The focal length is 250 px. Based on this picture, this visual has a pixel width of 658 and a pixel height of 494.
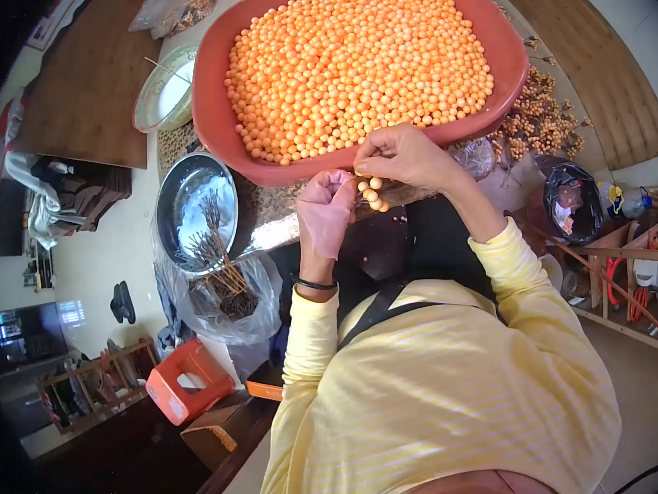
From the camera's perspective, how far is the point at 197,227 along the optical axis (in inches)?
16.60

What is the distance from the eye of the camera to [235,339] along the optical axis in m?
0.741

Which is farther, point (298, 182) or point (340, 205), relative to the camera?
point (298, 182)

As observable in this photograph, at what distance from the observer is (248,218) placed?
39.7 cm

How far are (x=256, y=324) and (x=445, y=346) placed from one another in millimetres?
652

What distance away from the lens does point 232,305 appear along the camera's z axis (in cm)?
87.0

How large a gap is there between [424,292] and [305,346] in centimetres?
18.1

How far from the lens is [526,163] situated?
650 mm

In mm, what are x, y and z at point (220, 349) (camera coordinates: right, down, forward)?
(-496, 452, 994)

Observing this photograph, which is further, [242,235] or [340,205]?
[242,235]

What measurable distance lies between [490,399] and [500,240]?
194 millimetres

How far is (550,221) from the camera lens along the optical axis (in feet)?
1.773

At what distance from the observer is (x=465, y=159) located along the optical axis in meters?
0.315

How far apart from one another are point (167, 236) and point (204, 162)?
0.504ft

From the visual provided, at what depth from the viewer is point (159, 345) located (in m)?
1.034

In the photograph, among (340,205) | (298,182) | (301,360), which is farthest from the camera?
(298,182)

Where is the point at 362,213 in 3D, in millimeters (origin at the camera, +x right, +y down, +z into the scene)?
(47, -48, 354)

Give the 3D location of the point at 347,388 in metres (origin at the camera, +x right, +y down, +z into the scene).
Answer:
(0.016, 0.146, 0.232)

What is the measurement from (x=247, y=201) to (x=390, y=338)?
0.979 ft

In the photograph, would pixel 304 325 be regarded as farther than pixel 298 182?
No

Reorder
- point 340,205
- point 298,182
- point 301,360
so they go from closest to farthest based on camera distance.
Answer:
point 340,205 → point 301,360 → point 298,182

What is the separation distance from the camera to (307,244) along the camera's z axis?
0.300 meters

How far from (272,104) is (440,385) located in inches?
16.30
